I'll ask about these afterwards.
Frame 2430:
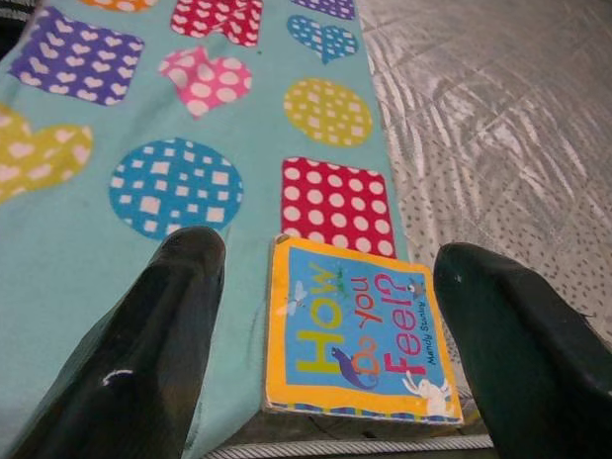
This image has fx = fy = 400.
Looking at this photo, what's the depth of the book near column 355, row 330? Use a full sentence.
The book near column 355, row 330 has a depth from the camera of 37.7 cm.
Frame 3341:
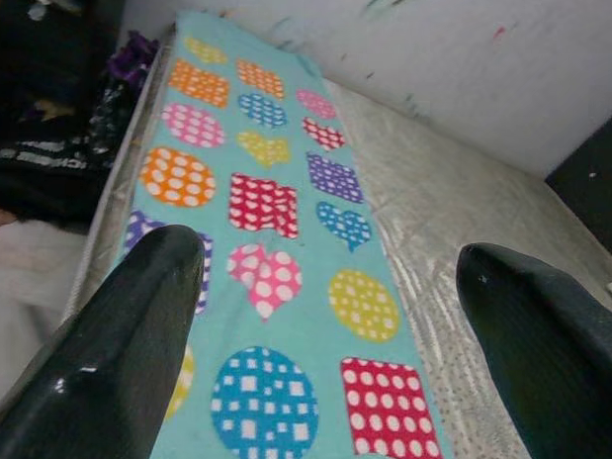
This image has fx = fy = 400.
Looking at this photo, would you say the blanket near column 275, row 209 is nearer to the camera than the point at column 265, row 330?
No.
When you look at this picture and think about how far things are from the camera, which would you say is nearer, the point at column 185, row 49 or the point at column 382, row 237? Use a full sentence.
Looking at the point at column 185, row 49 and the point at column 382, row 237, what sits nearer the lens is the point at column 382, row 237.
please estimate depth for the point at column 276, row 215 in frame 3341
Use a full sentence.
The camera sees the point at column 276, row 215 in frame 3341 at a depth of 69.5 cm.
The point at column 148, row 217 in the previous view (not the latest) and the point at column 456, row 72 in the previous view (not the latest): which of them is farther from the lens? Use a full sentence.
Of the two, the point at column 148, row 217 in the previous view (not the latest) and the point at column 456, row 72 in the previous view (not the latest), the farther is the point at column 456, row 72 in the previous view (not the latest).
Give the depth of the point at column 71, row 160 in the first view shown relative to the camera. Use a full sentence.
Judging by eye, the point at column 71, row 160 in the first view shown is 39.1 cm from the camera.
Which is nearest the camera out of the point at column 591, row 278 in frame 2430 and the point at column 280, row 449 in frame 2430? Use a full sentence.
Looking at the point at column 591, row 278 in frame 2430 and the point at column 280, row 449 in frame 2430, the camera sits closer to the point at column 280, row 449 in frame 2430.
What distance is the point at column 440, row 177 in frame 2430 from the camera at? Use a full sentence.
The z-distance from the camera to the point at column 440, row 177 in frame 2430 is 56.8 cm.
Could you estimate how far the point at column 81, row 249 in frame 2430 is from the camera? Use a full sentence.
The camera is separated from the point at column 81, row 249 in frame 2430 by 34.6 cm.
